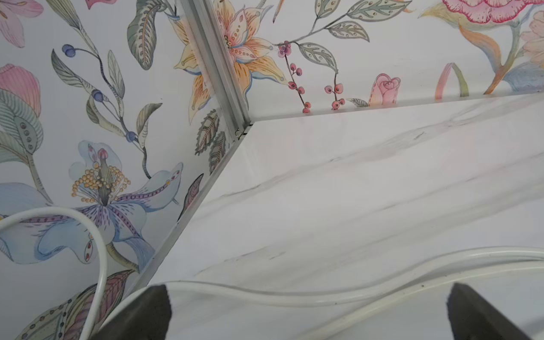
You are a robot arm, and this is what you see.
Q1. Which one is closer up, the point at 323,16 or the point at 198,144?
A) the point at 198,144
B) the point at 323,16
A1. B) the point at 323,16

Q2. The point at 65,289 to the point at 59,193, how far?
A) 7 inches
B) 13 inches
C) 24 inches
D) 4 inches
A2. D) 4 inches

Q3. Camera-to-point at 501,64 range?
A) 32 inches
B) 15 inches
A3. B) 15 inches

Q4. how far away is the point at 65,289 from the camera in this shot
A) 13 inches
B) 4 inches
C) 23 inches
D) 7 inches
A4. A) 13 inches

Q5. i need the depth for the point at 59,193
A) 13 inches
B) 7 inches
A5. A) 13 inches

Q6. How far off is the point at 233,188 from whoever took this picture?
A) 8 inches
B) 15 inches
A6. B) 15 inches

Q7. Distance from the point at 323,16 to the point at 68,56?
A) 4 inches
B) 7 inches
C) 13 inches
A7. C) 13 inches

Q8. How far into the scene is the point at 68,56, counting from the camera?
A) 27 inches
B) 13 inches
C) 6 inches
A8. B) 13 inches

